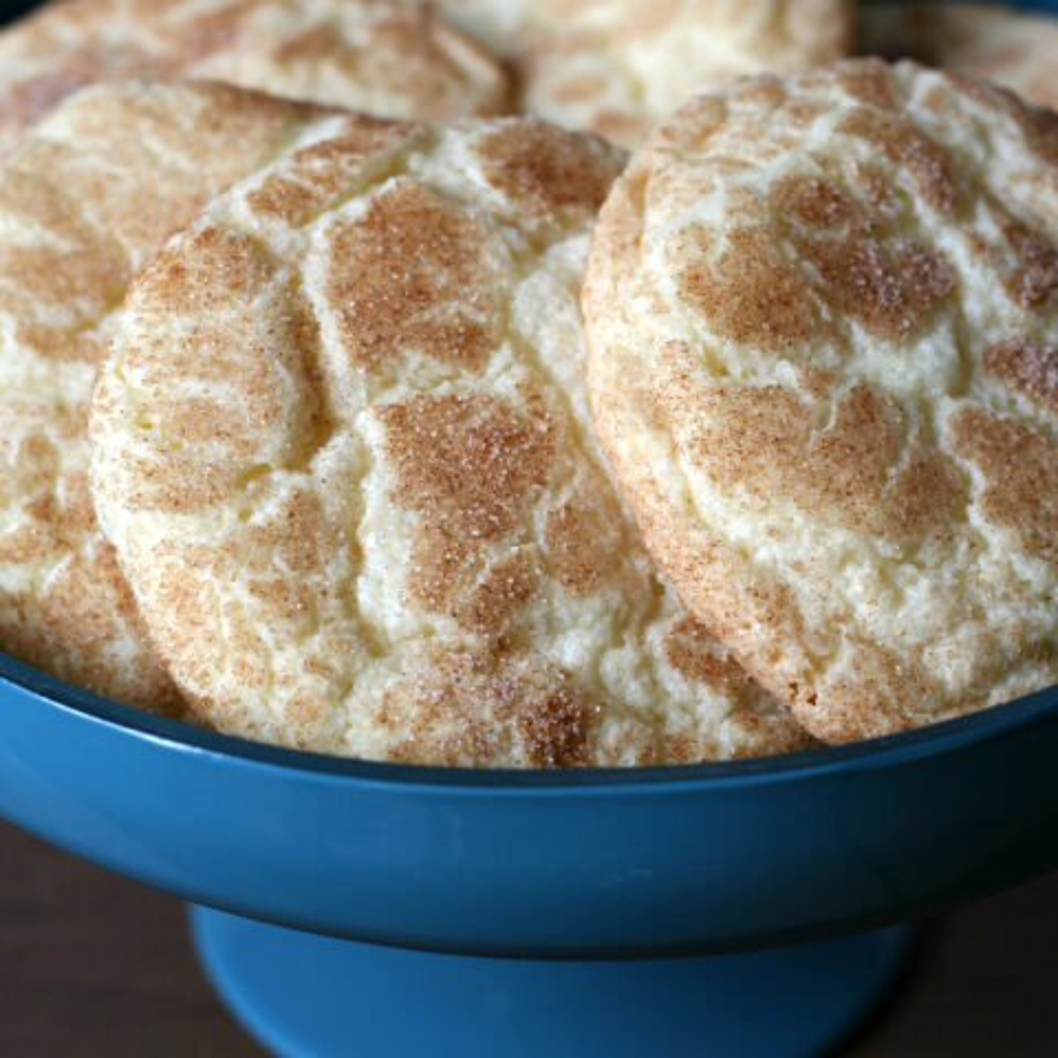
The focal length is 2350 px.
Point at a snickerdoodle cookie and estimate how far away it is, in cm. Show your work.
Position in the image: (397, 470)
Opposite edges: (252, 179), (549, 761)
Size in pixels = sqrt((549 - 252)^2 + (761 - 179)^2) = 653 px
Real size: about 7.3 cm
Depth = focal length * real size / size in pixels = 2350 * 7.3 / 653 = 26.3 cm
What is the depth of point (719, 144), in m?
0.279
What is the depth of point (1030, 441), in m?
0.267
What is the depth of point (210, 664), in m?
0.254
